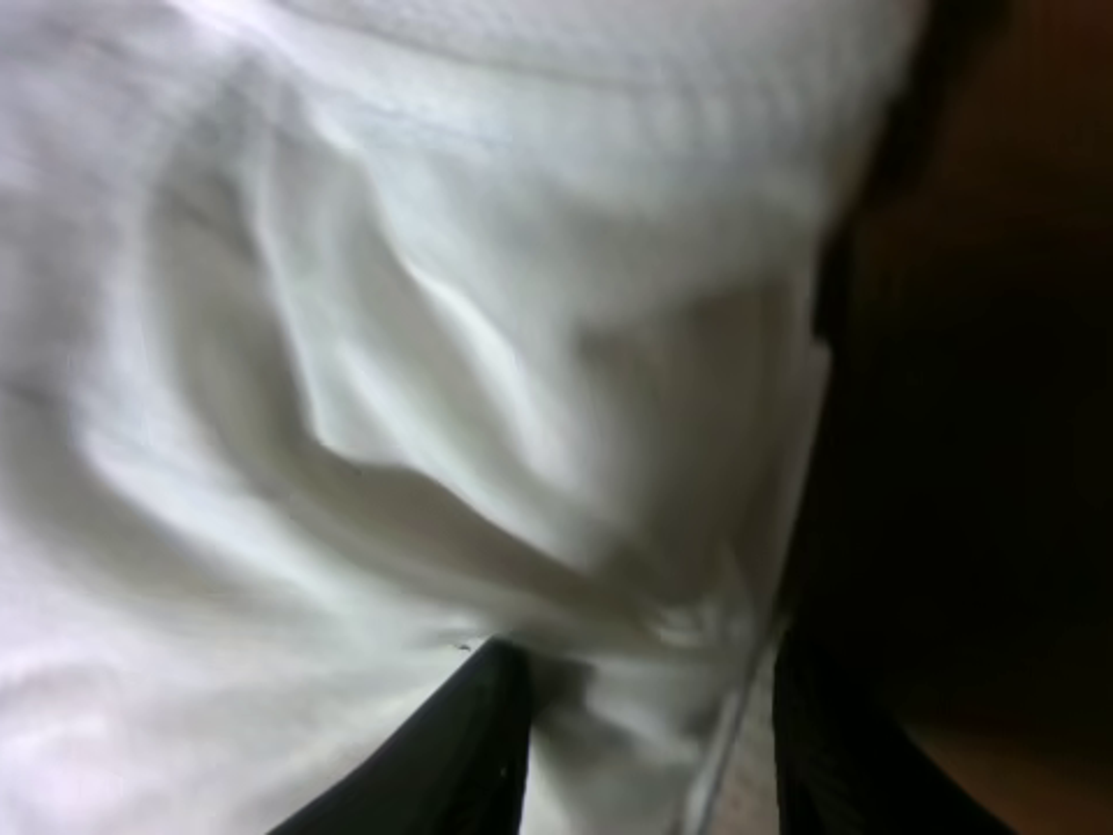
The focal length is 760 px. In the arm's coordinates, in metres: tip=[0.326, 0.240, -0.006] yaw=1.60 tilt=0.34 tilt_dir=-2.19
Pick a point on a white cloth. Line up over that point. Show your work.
White cloth: pixel (374, 362)
Going straight down, the gripper lands at: (654, 686)
Error right in the picture ≈ -0.037 m
Error up in the picture ≈ 0.040 m
Picture right, in the arm's axes = (cos(yaw), sin(yaw)) = (cos(1.60), sin(1.60)) = (-0.029, 1.000)
Picture up, in the arm's axes = (-sin(yaw), cos(yaw)) = (-1.000, -0.029)
Move = error right × picture right + error up × picture up = -0.037 × (-0.029, 1.000) + 0.040 × (-1.000, -0.029) = (-0.039, -0.038) m
Goal = tip + move = (0.326, 0.240) + (-0.039, -0.038) = (0.287, 0.202) m
Distance to move = √((-0.039)² + (-0.038)²) = 0.054 m
Lined up to begin with (within 0.02 m)? 0.054 ≥ 0.02, so no
